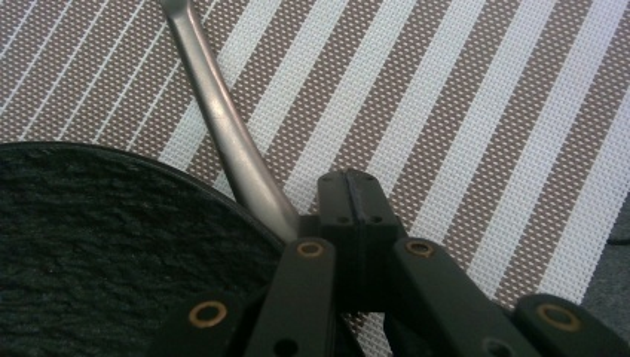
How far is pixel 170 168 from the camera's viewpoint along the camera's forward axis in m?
0.09

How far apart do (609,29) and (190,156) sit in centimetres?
15.9

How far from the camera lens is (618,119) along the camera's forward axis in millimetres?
113

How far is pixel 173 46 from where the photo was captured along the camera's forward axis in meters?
0.12

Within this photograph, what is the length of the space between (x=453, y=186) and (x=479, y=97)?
34 mm

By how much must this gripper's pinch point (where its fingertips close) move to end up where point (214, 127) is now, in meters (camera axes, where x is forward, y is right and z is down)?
(0.000, -0.044, -0.024)

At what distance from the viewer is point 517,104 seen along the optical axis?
0.12m

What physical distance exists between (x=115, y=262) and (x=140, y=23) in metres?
0.09

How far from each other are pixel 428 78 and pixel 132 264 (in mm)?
116

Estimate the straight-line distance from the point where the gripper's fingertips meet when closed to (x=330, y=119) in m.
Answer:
0.03

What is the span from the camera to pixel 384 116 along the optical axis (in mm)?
115

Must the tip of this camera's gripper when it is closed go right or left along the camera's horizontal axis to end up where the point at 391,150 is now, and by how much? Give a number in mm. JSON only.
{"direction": "right", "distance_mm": 18}

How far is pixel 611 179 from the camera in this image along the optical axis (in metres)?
0.11

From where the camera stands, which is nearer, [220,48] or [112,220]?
[112,220]

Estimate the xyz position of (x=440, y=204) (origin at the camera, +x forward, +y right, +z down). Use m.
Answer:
(0.111, 0.044, 0.009)

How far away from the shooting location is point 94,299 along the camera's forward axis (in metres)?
0.10

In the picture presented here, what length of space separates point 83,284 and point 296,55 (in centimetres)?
10.3

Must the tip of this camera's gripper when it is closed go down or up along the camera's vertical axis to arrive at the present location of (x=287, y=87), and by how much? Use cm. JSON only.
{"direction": "up", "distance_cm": 4.0}

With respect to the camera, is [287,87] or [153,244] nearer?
[153,244]

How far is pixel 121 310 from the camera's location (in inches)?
3.89

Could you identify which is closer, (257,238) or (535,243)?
(257,238)

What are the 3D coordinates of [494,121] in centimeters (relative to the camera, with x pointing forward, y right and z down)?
(11.4, 6.4, -2.0)

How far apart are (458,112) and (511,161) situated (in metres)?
0.03

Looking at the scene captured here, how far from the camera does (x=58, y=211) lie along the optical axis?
0.319 feet

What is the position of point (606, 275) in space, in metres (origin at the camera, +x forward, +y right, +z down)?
(0.108, 0.098, 0.033)
